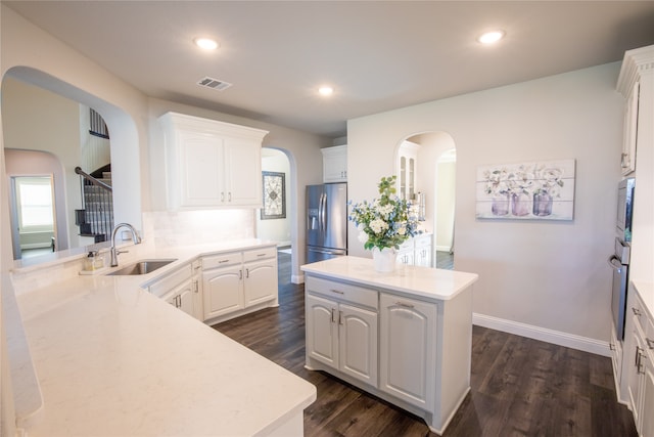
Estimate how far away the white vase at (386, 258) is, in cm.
230.3
